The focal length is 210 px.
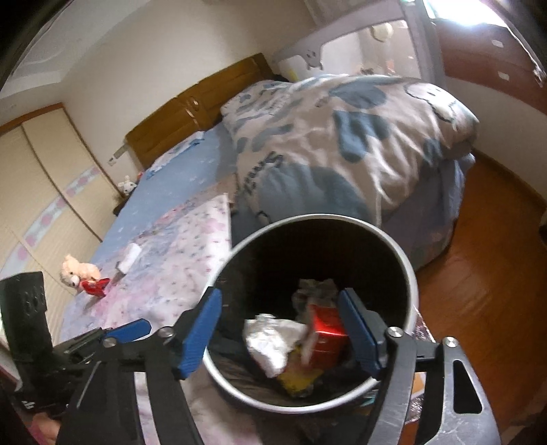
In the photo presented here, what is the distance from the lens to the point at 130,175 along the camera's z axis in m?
2.075

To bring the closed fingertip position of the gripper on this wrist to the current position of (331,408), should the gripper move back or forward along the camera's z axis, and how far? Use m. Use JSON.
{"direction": "back", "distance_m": 0.032}

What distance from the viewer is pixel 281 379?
19.3 cm

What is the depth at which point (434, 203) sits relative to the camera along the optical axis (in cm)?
42.2

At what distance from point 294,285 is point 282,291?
2.1 centimetres

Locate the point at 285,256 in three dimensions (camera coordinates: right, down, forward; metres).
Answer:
(0.010, 0.026, 0.262)

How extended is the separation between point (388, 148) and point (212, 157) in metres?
0.993

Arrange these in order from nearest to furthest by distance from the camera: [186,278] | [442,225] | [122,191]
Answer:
[186,278] < [442,225] < [122,191]

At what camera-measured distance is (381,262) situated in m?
0.190

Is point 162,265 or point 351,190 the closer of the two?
point 351,190

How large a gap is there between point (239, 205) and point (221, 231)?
0.535 feet

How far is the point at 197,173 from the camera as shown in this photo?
38.43 inches

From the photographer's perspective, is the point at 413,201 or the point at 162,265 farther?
the point at 413,201

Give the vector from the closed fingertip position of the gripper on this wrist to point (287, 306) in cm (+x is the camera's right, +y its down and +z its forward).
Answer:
(1.3, 6.6, 16.0)

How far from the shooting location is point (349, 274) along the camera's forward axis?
243 millimetres

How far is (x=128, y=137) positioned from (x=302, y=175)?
2.476 metres

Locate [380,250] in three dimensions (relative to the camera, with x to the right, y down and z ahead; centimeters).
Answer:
(9.9, 1.5, 18.7)

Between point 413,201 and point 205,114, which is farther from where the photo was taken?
point 205,114

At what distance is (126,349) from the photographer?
6.2cm

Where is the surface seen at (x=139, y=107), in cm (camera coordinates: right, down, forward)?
(-155.0, -142.4, 165.3)

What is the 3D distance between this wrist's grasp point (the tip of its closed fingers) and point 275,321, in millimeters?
108

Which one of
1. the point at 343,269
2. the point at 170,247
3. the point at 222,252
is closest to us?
the point at 343,269

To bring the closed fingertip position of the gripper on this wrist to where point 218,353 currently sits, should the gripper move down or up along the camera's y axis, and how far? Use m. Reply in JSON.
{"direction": "down", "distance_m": 0.074}

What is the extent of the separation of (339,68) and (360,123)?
0.817m

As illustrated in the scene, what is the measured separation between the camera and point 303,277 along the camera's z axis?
11.41 inches

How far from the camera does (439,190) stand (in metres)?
0.407

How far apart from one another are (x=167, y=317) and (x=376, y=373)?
10.70 inches
